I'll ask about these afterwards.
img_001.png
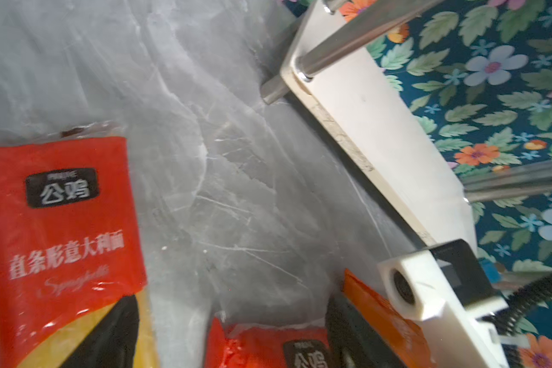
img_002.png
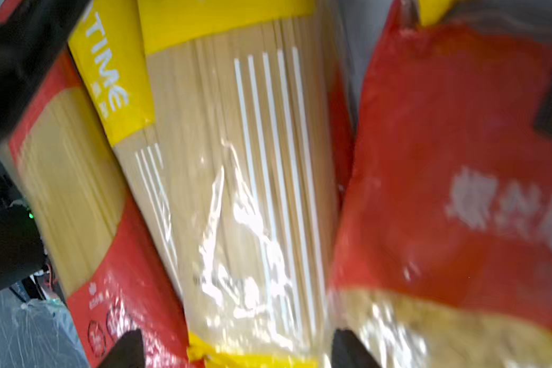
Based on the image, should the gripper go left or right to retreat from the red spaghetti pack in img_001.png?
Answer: right
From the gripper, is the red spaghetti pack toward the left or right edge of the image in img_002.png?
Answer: right
